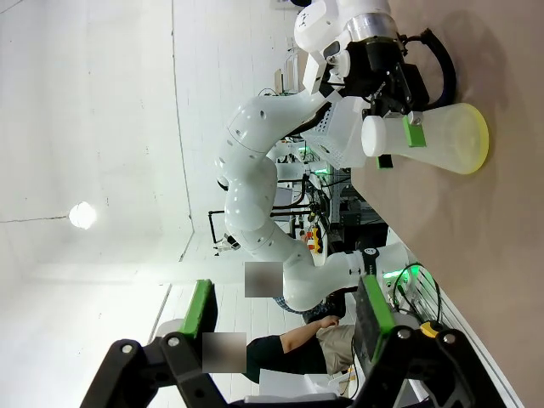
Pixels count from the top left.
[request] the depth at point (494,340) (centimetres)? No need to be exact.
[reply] 32 cm
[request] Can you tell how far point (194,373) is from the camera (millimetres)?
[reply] 83 mm
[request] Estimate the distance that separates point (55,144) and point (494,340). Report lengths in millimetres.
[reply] 5012 mm
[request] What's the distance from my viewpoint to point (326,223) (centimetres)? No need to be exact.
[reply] 218 cm
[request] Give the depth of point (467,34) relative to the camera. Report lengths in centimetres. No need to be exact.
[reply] 34 cm
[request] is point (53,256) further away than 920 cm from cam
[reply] no
